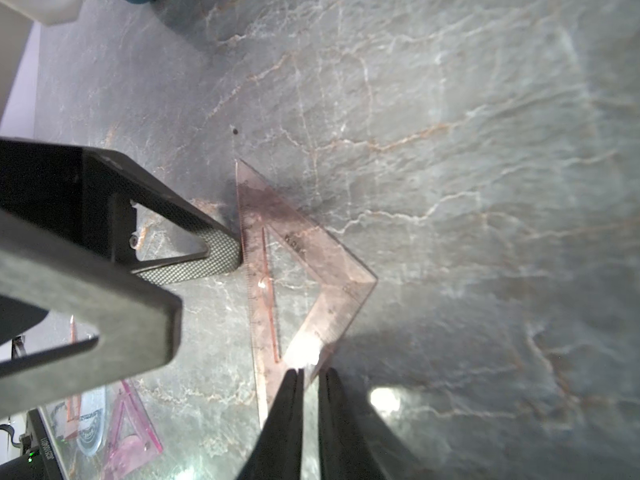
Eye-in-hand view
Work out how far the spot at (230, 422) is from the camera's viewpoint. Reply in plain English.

Around 13.2 cm.

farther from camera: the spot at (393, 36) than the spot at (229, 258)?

No

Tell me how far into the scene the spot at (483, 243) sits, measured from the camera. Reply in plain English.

Roughly 7.7 cm.

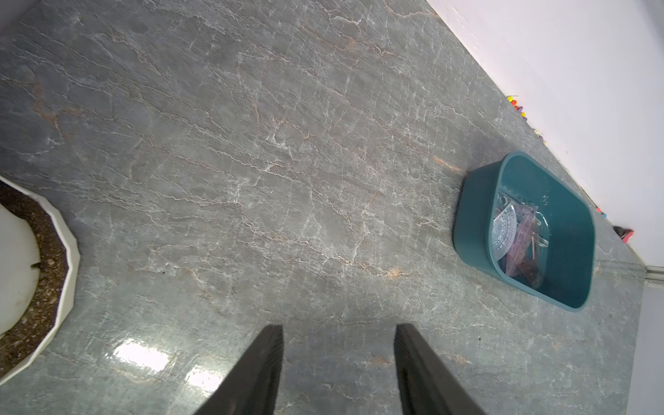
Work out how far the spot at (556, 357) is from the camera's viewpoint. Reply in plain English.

Around 42.2 cm.

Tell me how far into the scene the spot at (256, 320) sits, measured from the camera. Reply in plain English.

Roughly 23.9 cm.

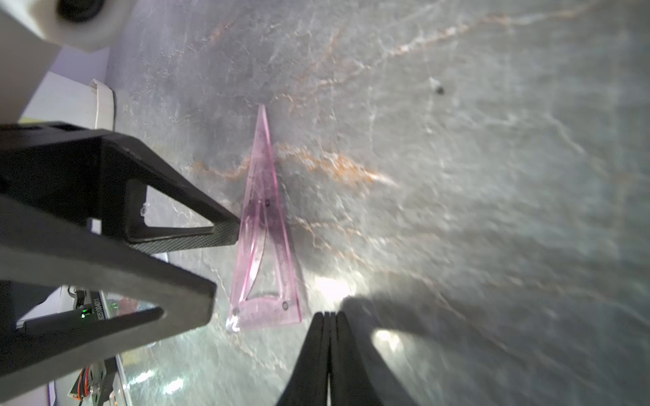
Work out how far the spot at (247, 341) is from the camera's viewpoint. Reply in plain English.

Around 13.5 cm.

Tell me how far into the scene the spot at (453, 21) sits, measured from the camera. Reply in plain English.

Roughly 8.2 cm.

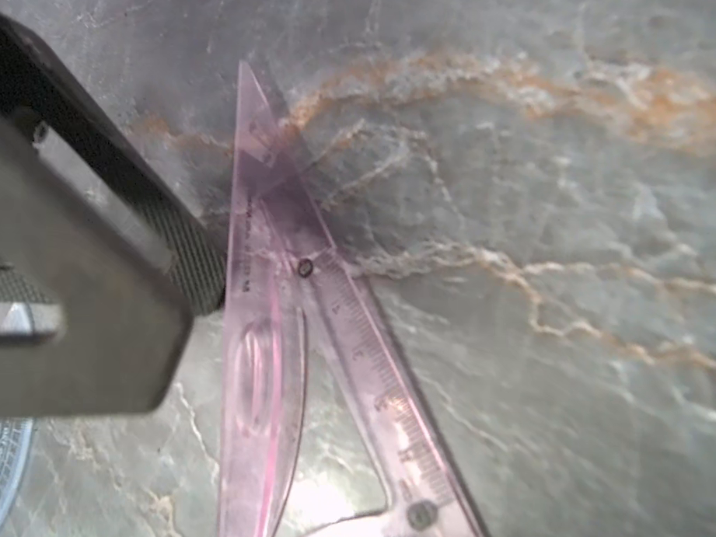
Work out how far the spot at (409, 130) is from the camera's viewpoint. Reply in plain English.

Around 11.2 cm.

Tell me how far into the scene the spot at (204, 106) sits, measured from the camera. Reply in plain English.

Roughly 15.1 cm.

